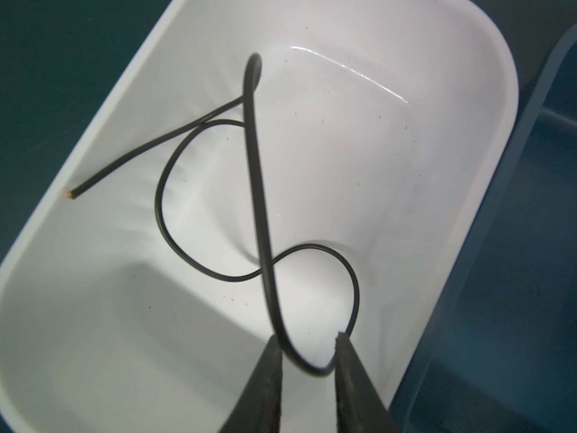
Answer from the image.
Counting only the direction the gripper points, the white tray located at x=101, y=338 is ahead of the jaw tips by 1.0 inches.
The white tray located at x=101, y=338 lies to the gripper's left.
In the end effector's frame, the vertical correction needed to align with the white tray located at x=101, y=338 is 1.0 inches down.
